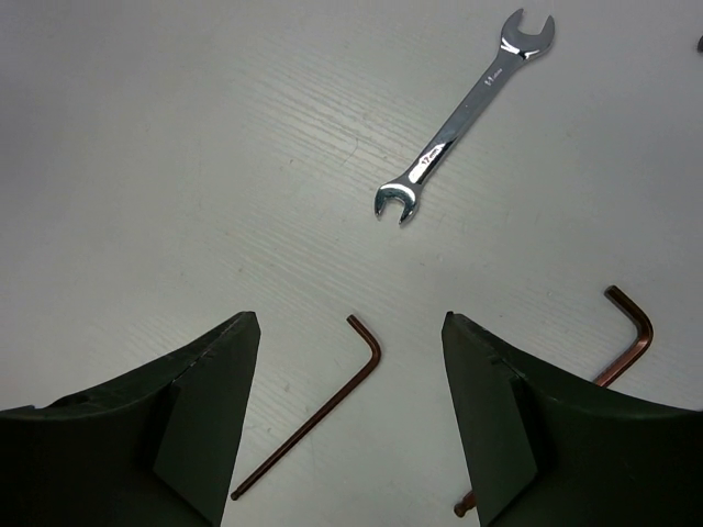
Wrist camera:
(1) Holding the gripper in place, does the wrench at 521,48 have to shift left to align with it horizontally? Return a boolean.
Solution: True
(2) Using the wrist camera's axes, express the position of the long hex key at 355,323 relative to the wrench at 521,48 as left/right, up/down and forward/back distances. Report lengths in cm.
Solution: Left by 9.6cm; down by 15.8cm; back by 0.1cm
